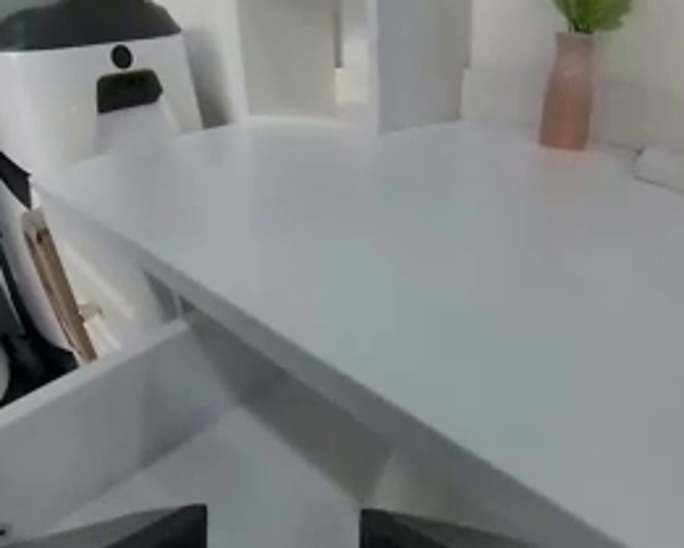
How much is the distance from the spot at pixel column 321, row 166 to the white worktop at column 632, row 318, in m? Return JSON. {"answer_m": 0.280}
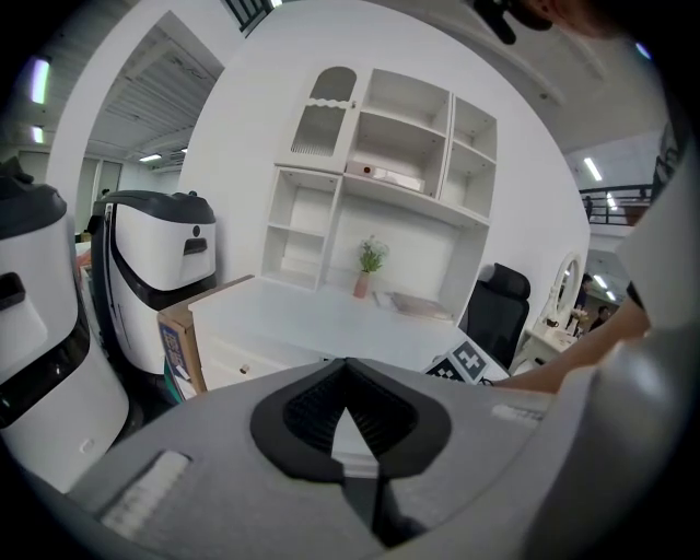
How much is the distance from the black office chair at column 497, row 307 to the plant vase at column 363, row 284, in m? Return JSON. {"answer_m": 0.901}
